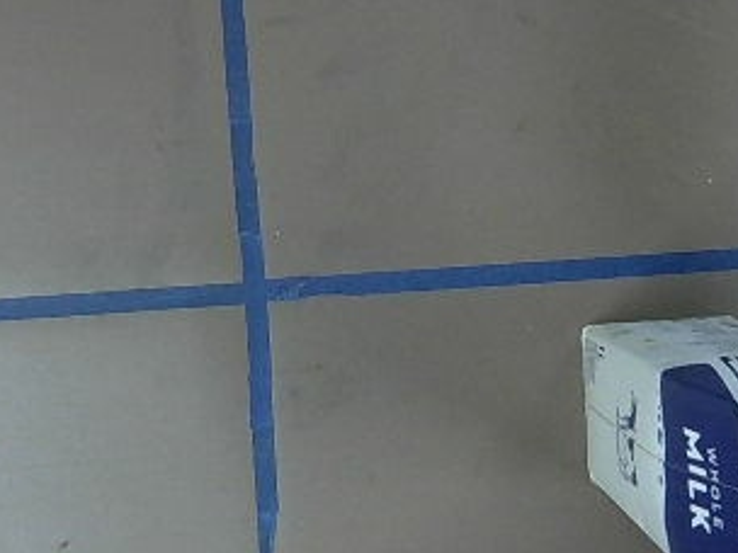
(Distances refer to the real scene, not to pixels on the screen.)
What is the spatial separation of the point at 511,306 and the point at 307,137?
12.1cm

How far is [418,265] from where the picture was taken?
0.514m

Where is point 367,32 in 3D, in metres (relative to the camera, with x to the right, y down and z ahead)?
(-0.001, -0.109, 0.502)

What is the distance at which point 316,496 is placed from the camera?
20.58 inches

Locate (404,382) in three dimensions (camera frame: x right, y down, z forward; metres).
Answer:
(0.016, 0.048, 0.519)

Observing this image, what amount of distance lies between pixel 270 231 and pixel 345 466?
0.114 m

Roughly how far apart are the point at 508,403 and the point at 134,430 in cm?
17.1

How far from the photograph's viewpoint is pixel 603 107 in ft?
1.677

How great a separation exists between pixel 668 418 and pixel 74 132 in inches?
11.03

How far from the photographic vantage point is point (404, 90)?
0.505 metres

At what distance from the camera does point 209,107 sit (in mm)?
501

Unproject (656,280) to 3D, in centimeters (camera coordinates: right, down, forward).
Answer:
(13.3, 0.2, 52.1)

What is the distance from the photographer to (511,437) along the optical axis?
525mm

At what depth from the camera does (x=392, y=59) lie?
50.3cm

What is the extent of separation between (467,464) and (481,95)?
17.0 cm

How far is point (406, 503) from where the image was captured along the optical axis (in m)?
0.526

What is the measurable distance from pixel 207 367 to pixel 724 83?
269mm

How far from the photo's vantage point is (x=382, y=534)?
52.6cm
